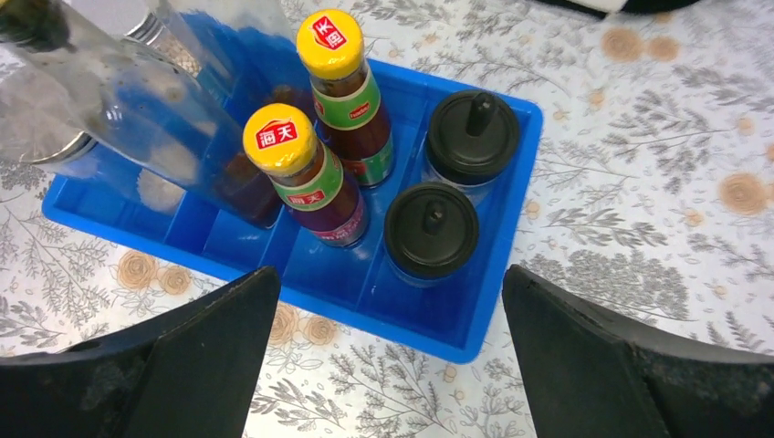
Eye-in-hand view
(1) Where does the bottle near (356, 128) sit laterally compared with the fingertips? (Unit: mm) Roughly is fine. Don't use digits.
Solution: left by twenty-one millimetres
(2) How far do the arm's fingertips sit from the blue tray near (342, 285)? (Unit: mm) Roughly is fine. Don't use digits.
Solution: two hundred thirteen millimetres
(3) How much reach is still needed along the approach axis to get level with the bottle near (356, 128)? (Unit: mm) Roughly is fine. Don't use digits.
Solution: one hundred twenty-four millimetres
